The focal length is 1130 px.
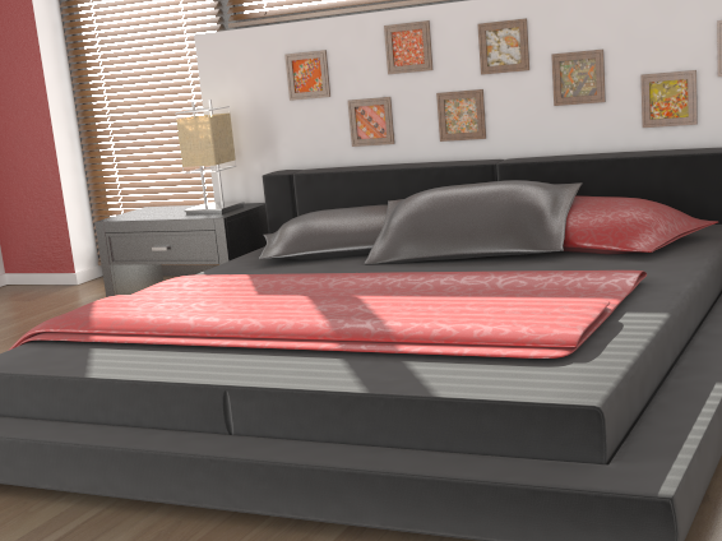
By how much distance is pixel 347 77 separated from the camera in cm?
495

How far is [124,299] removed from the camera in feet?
12.0

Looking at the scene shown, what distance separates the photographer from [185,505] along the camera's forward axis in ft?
9.26

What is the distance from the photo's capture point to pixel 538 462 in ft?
7.92

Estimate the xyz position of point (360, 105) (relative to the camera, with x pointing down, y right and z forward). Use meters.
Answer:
(-0.71, -0.01, 4.95)

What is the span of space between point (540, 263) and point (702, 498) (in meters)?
1.48

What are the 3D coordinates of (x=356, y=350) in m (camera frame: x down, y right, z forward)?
(0.21, -0.01, 2.90)

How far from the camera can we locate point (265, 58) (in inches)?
201

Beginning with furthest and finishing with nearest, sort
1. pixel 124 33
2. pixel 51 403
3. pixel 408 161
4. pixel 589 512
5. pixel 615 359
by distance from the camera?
pixel 124 33, pixel 408 161, pixel 51 403, pixel 615 359, pixel 589 512

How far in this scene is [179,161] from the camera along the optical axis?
5.75 m

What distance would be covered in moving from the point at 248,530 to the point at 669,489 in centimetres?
98

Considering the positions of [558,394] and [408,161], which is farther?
[408,161]

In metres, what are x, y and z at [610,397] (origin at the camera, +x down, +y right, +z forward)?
(0.27, 0.53, 2.44)

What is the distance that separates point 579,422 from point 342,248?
6.48 ft

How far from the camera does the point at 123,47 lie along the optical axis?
573cm

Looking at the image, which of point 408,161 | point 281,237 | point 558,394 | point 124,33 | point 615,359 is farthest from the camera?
point 124,33

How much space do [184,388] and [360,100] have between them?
2408mm

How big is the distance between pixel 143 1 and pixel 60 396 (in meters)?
3.12

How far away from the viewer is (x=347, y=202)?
4.87m

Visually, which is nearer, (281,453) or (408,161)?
(281,453)

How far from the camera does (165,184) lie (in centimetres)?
581

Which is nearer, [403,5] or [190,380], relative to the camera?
[190,380]

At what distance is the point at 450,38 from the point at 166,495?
8.67 feet
